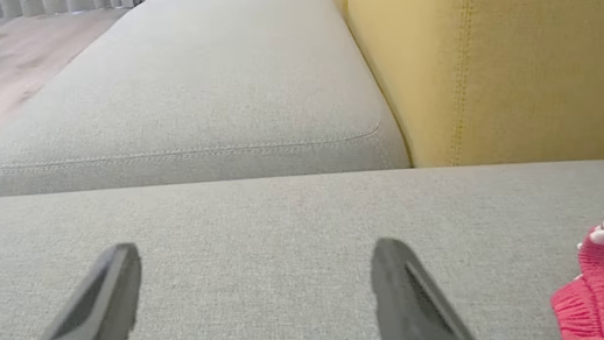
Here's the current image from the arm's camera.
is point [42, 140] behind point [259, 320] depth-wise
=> yes
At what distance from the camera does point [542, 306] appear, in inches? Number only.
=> 12.6
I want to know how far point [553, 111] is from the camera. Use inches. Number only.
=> 23.5
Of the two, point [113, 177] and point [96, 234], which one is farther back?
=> point [113, 177]
